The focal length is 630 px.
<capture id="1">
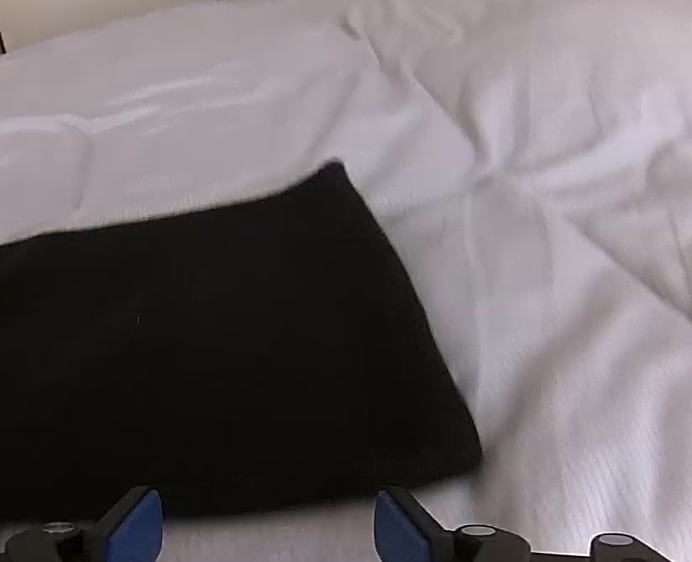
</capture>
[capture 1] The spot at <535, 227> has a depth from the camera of 13.2 in.
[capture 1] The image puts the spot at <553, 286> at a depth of 11.1 in.
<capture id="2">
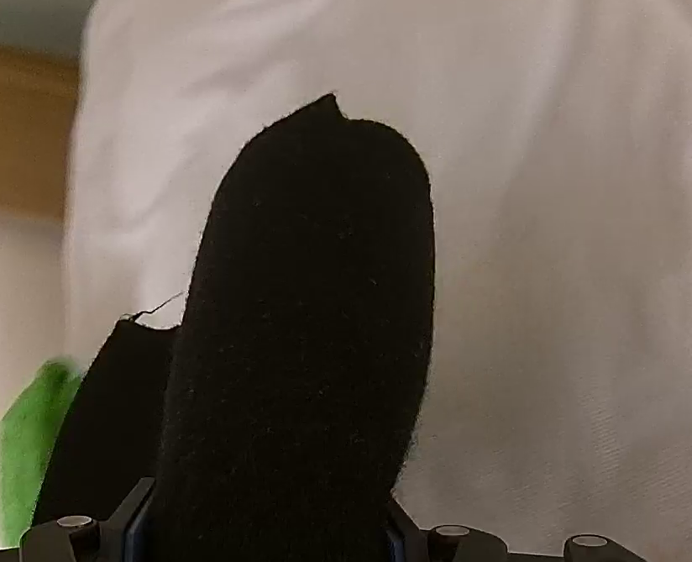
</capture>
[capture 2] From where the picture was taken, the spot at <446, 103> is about 14.6 in away.
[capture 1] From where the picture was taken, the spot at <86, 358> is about 9.3 in away.
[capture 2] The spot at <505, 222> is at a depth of 12.3 in.
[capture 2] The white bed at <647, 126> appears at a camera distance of 10.5 in.
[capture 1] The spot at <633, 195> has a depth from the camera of 15.1 in.
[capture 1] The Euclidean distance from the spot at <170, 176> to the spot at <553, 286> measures 11.9 in.
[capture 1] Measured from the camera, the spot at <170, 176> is 18.1 in away.
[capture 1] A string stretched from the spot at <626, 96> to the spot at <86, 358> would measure 16.8 in.
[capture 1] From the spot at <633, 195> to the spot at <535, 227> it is 4.1 in.
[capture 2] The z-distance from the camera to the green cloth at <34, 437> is 22.4 in.
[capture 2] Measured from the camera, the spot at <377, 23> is 17.0 in away.
